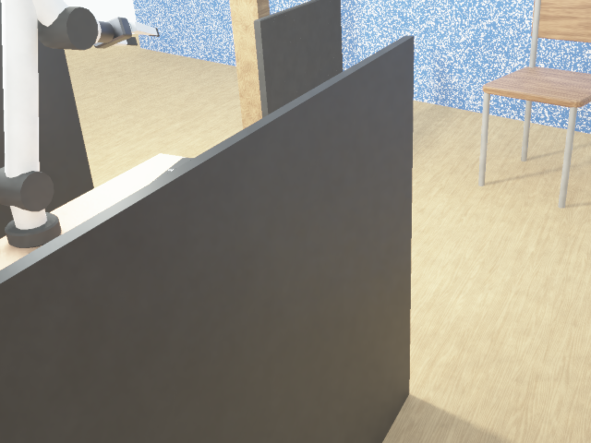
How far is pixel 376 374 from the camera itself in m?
1.54

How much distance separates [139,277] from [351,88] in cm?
58.0

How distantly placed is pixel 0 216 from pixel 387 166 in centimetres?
107.7

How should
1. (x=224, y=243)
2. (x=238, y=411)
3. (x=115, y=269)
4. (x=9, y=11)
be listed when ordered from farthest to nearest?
(x=9, y=11) → (x=238, y=411) → (x=224, y=243) → (x=115, y=269)

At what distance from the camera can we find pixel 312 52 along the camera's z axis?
120.25 inches

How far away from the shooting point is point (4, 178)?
53.92 inches

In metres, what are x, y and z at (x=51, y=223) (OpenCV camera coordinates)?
(-0.520, 0.005, 1.422)

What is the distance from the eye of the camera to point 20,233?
1389 millimetres

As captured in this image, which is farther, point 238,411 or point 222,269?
point 238,411

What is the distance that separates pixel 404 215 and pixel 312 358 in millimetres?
482

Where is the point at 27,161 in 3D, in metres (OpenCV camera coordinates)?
(-0.548, -0.122, 1.363)

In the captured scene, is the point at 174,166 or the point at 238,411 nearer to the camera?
the point at 238,411

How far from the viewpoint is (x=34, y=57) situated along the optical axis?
1.33 m

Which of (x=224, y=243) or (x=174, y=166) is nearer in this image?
(x=224, y=243)

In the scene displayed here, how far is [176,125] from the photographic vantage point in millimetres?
4140

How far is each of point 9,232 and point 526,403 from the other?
1345mm

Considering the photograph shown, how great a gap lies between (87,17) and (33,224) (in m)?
0.44

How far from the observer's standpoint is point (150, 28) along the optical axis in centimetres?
158.8

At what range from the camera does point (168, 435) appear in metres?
0.84

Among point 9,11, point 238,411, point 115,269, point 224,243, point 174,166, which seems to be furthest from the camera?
point 174,166

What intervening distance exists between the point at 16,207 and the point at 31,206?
0.131 feet

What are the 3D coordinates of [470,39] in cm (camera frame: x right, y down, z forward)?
(101.0, -105.3, 385.5)

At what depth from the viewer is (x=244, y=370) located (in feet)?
3.23
